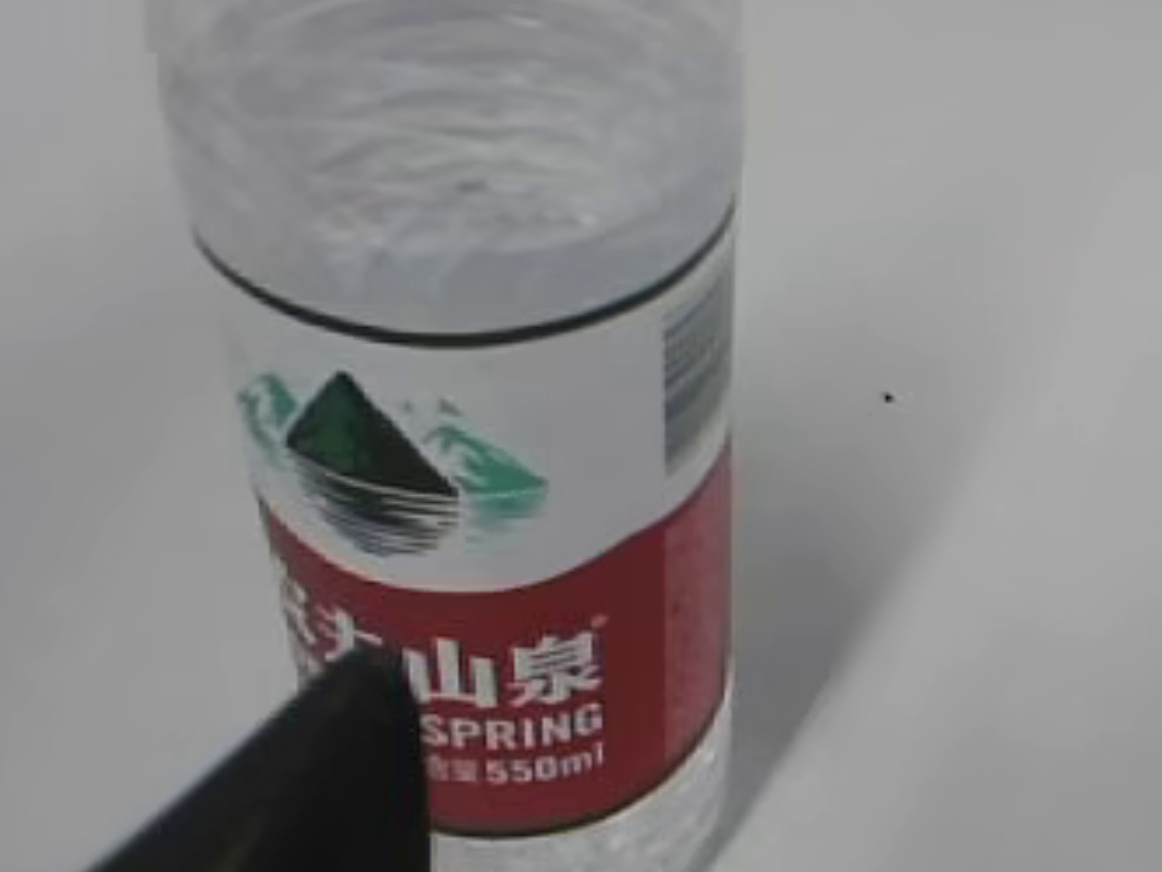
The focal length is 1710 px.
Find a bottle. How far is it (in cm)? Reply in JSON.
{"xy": [463, 306], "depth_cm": 17.6}
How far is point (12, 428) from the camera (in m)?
0.343
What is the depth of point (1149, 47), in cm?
47.9
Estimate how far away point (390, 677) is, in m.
0.112
